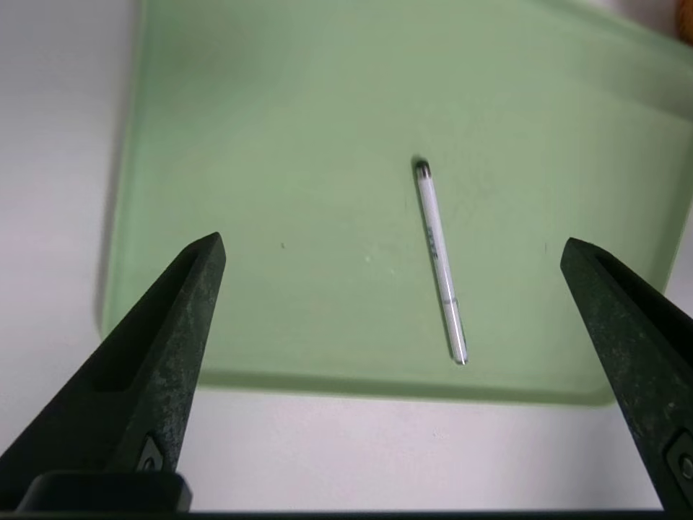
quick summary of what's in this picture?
A slim white pen-like object lies on a light green tray on a pale surface, with two dark gripper fingers in the foreground.

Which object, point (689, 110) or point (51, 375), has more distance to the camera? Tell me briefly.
The more distant is point (689, 110).

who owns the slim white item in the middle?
Can't tell from the photo.

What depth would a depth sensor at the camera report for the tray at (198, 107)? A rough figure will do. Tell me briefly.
It's roughly 25cm from the lens.

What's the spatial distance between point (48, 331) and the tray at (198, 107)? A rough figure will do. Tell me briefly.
Roughly 14cm.

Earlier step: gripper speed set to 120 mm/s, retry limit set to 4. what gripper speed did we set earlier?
The gripper speed was set to 120 mm/s.

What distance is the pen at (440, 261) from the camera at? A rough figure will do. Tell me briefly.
Roughly 30cm from the viewpoint.

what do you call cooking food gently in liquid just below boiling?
Simmering.

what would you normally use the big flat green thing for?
It's normally used for holding or carrying items.

